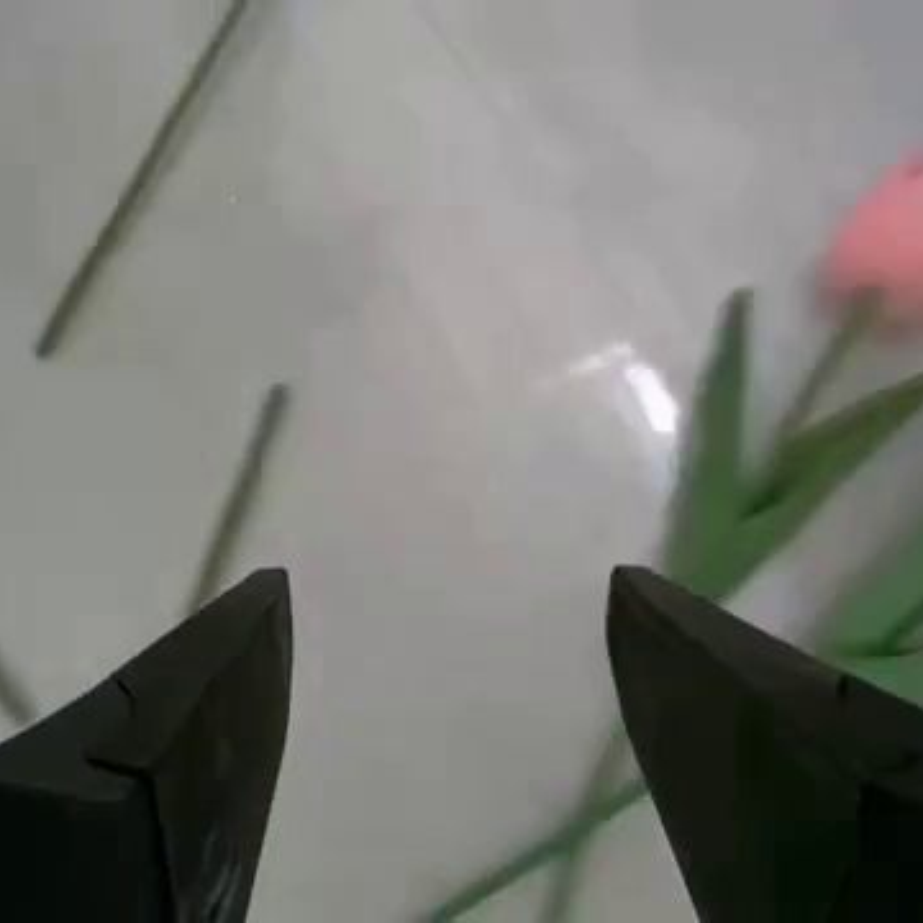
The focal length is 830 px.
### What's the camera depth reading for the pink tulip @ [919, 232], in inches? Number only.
8.1

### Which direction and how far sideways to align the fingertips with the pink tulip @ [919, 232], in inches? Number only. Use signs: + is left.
-5.0

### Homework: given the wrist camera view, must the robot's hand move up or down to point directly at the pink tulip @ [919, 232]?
up

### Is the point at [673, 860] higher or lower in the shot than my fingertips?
lower

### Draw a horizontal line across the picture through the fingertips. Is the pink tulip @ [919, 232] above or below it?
above

